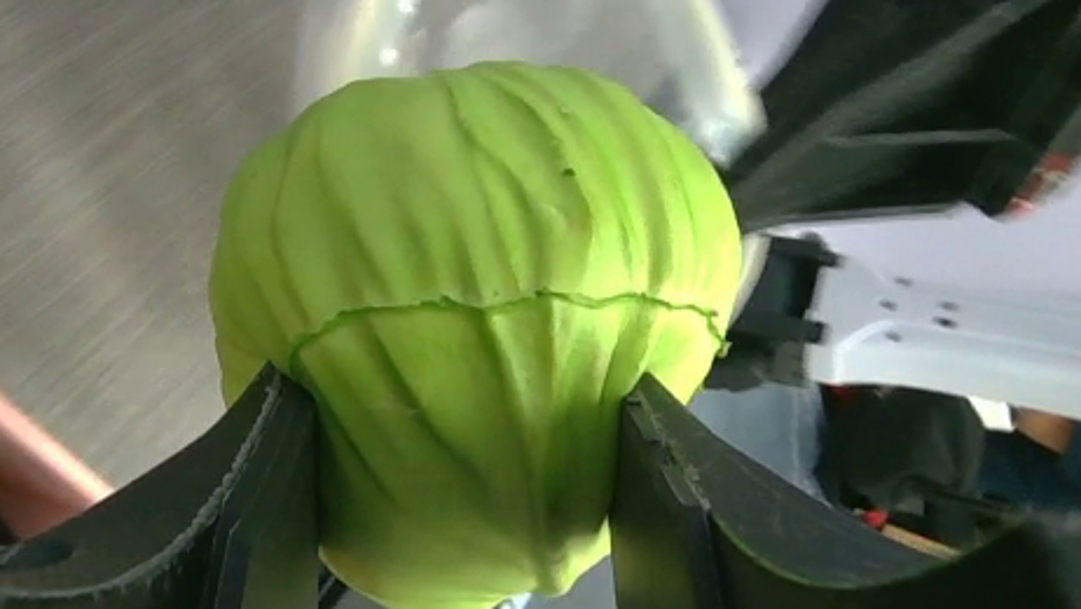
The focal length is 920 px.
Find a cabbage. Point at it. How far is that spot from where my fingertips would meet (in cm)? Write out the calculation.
Where the fingertips would meet: pixel (468, 373), depth ~ 14.9 cm
Cabbage: pixel (469, 254), depth ~ 11.8 cm
Forward = object depth - fingertip depth = 11.8 - 14.9 = -3.1 cm
Right of the fingertips ~ 0.1 cm
Down from the fingertips ~ -1.9 cm
Total distance = sqrt(forward**2 + right**2 + down**2) = sqrt((-3.1)**2 + 0.1**2 + (-1.9)**2) = 3.6 cm
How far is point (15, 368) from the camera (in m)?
0.314
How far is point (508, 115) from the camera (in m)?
0.128
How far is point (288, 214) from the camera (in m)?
0.125
